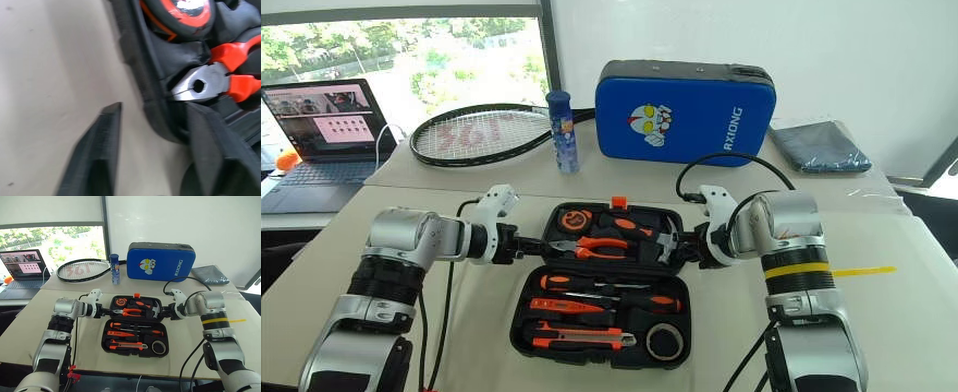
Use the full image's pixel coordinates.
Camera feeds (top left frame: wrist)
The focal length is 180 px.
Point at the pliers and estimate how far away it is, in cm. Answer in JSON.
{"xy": [220, 83], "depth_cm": 11.6}
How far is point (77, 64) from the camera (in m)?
0.104
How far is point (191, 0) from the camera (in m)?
0.112
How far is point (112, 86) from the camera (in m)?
0.111
